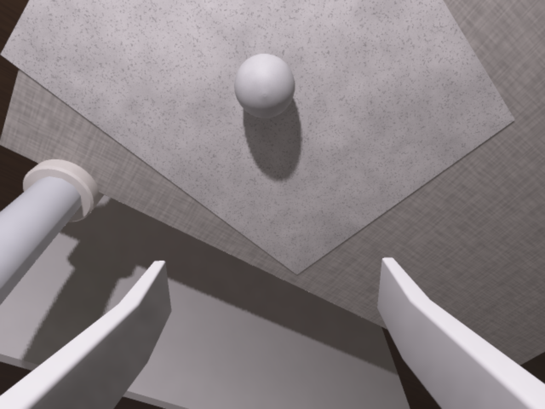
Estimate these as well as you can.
In the depth comparison of the surface at (144, 198) and the ball at (264, 85), the closer one is the ball at (264, 85).
The camera sees the surface at (15, 194) at a depth of 1.228 m.
The ball at (264, 85) and the surface at (15, 194) are 1.291 m apart.
The distance from the camera to the surface at (101, 215) is 0.784 m.
The camera depth at the surface at (156, 397) is 0.565 m.
